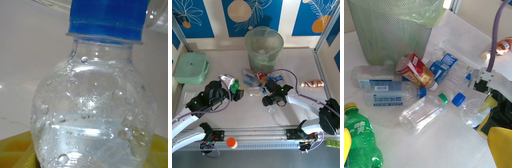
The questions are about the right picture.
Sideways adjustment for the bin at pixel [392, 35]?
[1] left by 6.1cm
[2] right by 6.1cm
[1]
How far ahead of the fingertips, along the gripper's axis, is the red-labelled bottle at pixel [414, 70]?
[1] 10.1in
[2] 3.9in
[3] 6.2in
[1]
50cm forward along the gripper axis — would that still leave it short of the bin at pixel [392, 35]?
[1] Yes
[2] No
[2]
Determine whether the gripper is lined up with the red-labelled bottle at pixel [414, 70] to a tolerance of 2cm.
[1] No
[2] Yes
[1]
